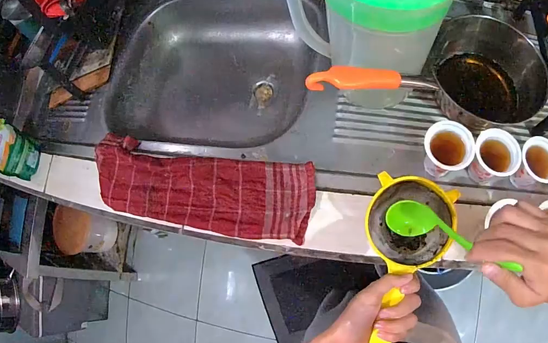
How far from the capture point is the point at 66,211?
1269mm

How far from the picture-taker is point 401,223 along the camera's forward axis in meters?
0.347

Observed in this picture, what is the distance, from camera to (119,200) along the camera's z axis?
569 mm

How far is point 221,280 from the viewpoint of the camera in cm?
139.1

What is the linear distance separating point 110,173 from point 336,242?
424mm

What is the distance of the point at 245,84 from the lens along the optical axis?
733mm

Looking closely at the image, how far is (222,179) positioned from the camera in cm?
52.6

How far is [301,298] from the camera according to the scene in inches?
51.13

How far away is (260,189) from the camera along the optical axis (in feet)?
1.663

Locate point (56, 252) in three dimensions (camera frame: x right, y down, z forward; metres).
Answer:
(-0.974, 0.338, 1.206)

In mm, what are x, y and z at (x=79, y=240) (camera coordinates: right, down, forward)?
(-830, 276, 1204)

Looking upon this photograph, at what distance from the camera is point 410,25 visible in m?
0.330

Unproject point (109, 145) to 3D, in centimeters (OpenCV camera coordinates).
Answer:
(-32.2, -4.7, 58.8)

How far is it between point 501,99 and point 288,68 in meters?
0.446
